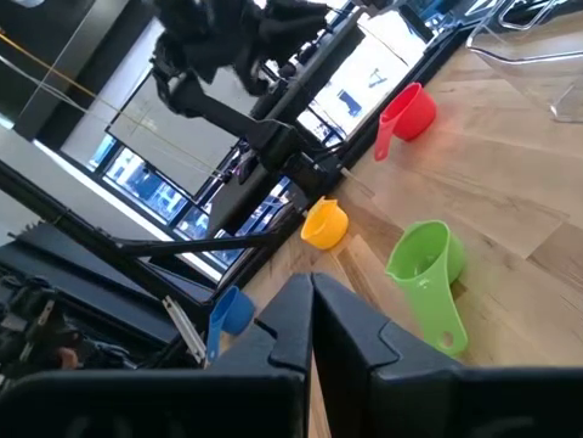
**Question:** To reach the green measuring cup at pixel (431, 241), which way would the yellow cup at pixel (326, 224) need to slide across the image, right or left?
**Answer:** right

**Question:** If the gripper picked up the green measuring cup at pixel (431, 241), would it bring it closer to the camera or farther from the camera to place it at the yellow cup at pixel (326, 224)?
**Answer:** farther

**Question:** For grasp planning: is the width of the yellow cup at pixel (326, 224) more than 4 centimetres? Yes or no?
**Answer:** yes

